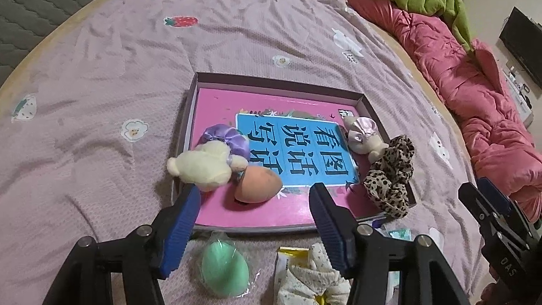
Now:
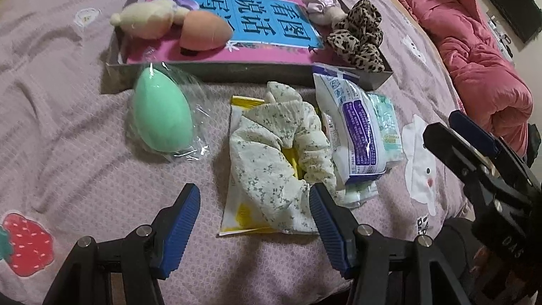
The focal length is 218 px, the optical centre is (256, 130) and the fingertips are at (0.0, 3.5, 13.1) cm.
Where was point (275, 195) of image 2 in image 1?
out of view
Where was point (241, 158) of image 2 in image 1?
out of view
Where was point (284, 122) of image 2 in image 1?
[321, 284]
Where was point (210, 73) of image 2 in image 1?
[264, 234]
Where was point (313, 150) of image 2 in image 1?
[338, 295]
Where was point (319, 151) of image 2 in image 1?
[343, 296]
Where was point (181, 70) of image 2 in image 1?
[241, 234]
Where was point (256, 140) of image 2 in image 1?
[298, 294]
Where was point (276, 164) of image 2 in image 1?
out of view
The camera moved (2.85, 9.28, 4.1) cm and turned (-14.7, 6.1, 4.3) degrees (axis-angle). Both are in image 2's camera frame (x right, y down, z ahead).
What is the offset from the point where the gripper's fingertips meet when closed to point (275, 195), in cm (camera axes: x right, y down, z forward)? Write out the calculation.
Same point in image 1: out of view, so can't triangulate
Depth: about 13.2 cm
Right of the camera: about 1.2 cm
Down from the camera: about 4.1 cm
From the fingertips = (right, down, depth) - fingertips = (1.2, 4.1, 13.2) - (0.0, 3.5, 13.1) = (1.2, 0.6, 0.1) cm
Would closing now pinch that exact spot? yes
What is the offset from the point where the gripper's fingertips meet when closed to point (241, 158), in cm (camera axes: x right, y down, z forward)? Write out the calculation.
Same point in image 1: out of view, so can't triangulate
Depth: about 14.1 cm
Right of the camera = (x - centre x) * depth / focal length = (241 - 256) * 14.1 / 218 = -1.0 cm
Down from the camera = (y - centre y) * depth / focal length = (158 - 130) * 14.1 / 218 = 1.8 cm
From the fingertips = (right, down, depth) - fingertips = (-1.0, 1.8, 14.1) - (0.0, 3.5, 13.1) = (-1.0, -1.7, 1.0) cm
Would closing now pinch that exact spot? maybe
